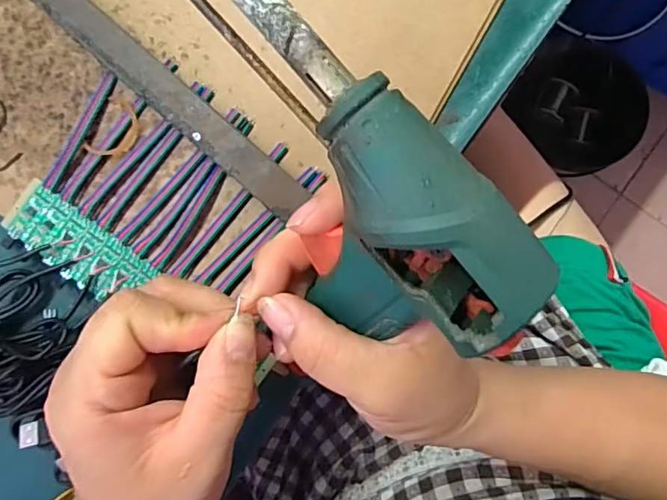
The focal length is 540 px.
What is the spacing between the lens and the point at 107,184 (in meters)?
0.301

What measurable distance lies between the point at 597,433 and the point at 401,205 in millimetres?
191

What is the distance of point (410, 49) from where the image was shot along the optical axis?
0.937ft

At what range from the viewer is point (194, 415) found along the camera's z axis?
196mm

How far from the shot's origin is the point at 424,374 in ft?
0.673

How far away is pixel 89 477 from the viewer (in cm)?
19.8

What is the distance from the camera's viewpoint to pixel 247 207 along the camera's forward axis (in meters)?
0.298

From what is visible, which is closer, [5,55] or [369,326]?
[369,326]

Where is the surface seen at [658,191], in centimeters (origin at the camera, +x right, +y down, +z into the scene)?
(64.4, -11.6, 102.0)

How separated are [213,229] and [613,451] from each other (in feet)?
0.778

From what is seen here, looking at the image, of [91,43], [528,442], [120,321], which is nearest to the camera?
[120,321]

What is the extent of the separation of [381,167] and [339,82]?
3.0 centimetres

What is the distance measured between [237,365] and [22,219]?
7.11 inches

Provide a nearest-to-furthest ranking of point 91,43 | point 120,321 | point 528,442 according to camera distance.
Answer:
point 120,321
point 528,442
point 91,43

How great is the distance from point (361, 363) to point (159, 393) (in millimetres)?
81

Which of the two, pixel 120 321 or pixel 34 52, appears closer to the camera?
pixel 120 321

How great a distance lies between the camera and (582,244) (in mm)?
432

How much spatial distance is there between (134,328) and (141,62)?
15.7 cm

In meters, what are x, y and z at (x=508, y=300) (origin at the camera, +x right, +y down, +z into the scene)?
(0.051, 0.015, 0.154)

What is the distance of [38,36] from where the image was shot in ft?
0.982

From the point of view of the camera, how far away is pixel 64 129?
0.300 metres

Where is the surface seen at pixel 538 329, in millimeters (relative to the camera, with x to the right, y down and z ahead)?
(155, 59, 399)
